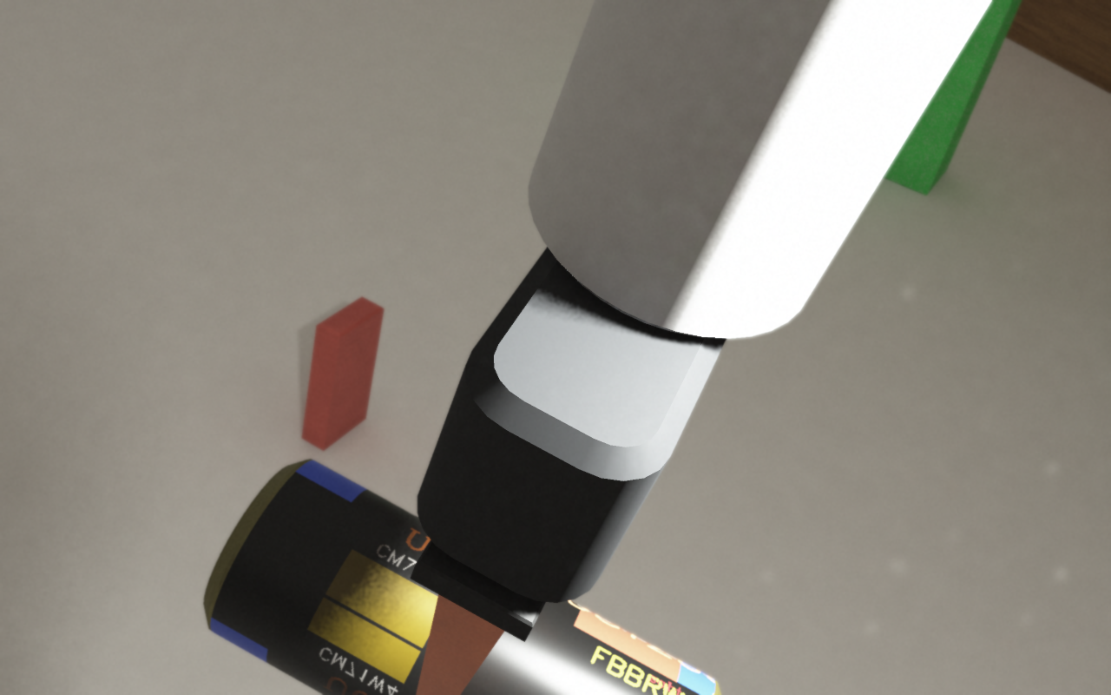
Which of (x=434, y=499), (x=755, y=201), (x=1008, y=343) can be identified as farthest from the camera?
(x=1008, y=343)

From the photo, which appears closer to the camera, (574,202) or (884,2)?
(884,2)

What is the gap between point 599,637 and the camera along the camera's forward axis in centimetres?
32.3

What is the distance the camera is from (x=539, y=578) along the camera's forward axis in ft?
0.693

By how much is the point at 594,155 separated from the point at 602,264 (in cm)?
1.9

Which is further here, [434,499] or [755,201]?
[434,499]

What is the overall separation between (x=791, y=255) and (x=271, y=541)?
17.2 cm

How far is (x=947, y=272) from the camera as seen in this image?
266.4 cm

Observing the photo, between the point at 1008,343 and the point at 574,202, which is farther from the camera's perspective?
the point at 1008,343

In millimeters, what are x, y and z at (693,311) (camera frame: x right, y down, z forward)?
(23, -6, 206)

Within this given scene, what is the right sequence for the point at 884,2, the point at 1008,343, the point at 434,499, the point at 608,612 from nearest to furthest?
1. the point at 884,2
2. the point at 434,499
3. the point at 608,612
4. the point at 1008,343

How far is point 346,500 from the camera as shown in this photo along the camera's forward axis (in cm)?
32.9

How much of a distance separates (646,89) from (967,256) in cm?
271.8

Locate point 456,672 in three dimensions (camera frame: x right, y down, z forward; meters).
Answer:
(-0.021, 0.070, 0.268)

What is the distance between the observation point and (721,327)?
8.27 inches

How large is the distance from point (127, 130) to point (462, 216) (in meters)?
0.664

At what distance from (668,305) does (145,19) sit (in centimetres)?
287.8

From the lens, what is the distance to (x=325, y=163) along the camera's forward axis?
8.072 feet

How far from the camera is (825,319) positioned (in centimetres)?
238.9

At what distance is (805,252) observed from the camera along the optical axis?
20.2 centimetres

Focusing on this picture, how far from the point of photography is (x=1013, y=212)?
3.000 m

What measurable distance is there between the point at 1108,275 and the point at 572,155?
2908 mm

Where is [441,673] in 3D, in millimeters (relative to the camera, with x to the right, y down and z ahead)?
(-25, 71, 271)
